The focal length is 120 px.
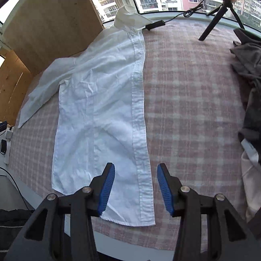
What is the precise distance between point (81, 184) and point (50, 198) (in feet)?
0.63

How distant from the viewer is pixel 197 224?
1.63 inches

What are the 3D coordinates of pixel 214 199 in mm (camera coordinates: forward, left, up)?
(59, -55, -45)

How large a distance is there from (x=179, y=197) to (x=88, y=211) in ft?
0.19

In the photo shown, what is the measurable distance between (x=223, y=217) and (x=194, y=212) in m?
0.02

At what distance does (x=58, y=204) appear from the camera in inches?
2.43

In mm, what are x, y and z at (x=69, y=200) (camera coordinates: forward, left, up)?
(67, 42, -47)

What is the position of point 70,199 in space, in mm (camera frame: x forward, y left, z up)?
(68, 42, -47)

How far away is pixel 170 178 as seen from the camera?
87mm

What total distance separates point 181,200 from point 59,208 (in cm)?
8.1

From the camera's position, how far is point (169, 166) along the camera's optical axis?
20.0cm

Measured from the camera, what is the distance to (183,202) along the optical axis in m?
0.06

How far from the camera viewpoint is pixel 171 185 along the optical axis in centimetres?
7.9

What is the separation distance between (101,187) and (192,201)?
0.06 meters

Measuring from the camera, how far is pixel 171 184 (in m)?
0.08

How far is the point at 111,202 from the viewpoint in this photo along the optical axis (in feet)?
0.67

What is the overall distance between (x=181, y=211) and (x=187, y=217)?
0.46 inches

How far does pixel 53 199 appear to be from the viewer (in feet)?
0.20
